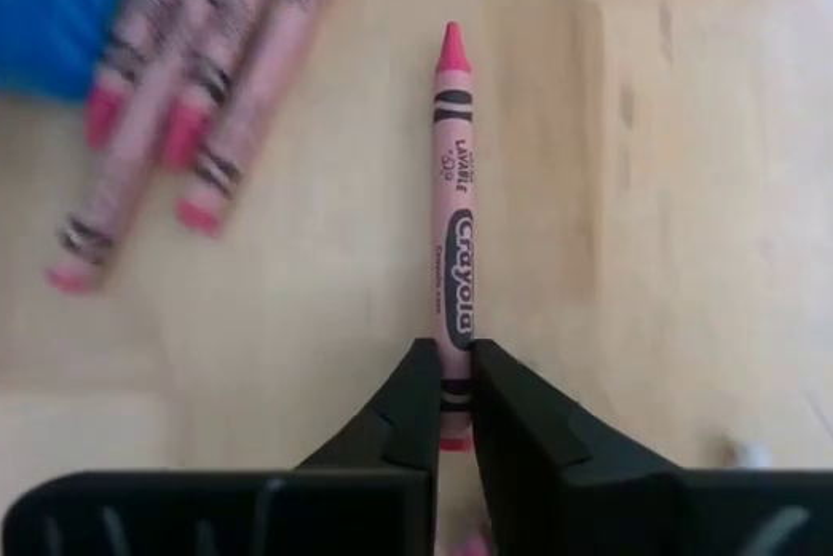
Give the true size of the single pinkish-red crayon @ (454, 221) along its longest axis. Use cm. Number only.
9.2

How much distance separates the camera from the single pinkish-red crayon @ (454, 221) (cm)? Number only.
10.9

